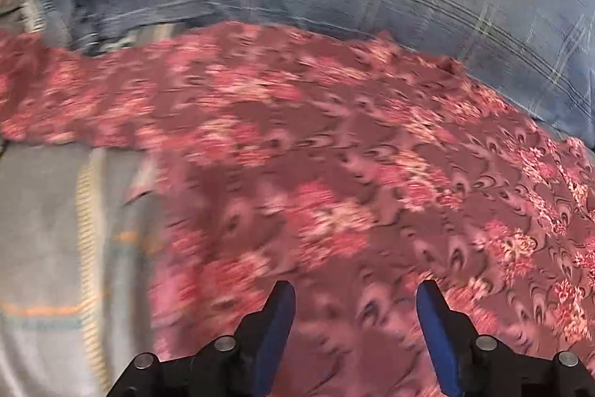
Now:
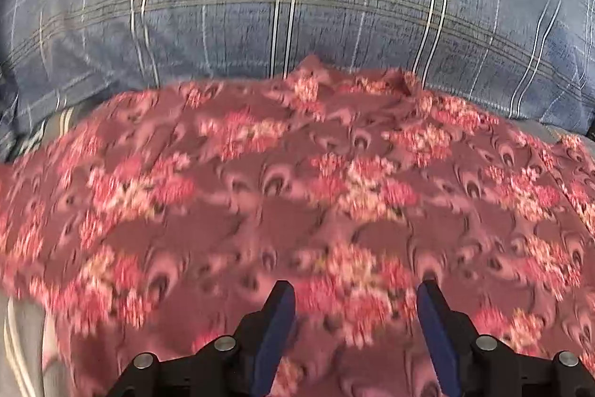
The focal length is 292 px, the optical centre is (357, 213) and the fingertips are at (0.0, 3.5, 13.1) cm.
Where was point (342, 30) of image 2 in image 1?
[413, 18]
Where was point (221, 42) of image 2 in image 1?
[320, 4]
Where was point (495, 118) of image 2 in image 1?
[516, 109]
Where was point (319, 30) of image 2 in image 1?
[397, 14]
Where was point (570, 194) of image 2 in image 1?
[565, 174]
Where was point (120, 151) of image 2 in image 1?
[236, 59]
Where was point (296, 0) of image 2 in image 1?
out of view
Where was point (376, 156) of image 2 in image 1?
[428, 108]
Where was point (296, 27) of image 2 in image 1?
[381, 8]
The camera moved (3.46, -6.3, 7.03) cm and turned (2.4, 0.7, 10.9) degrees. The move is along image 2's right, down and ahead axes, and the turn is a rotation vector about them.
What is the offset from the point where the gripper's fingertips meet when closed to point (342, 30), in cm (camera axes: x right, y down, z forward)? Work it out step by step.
Same point in image 1: (413, 18)
Lens distortion: too large to triangulate
Depth by eye: about 25.0 cm
Right of the camera: about -1.5 cm
Down from the camera: about -18.3 cm
From the fingertips = (right, down, depth) - fingertips = (-1.5, -18.3, 25.0) - (0.0, 3.5, 13.1) = (-1.5, -21.8, 11.9) cm
Is that point where the fingertips would close? no
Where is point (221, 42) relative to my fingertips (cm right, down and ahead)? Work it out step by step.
Same point in image 1: (320, 4)
Lens distortion: too large to triangulate
Depth by eye: about 22.8 cm
Right of the camera: about -13.4 cm
Down from the camera: about -16.9 cm
From the fingertips = (right, down, depth) - fingertips = (-13.4, -16.9, 22.8) - (0.0, 3.5, 13.1) = (-13.4, -20.4, 9.7) cm
Is that point where the fingertips would close? no
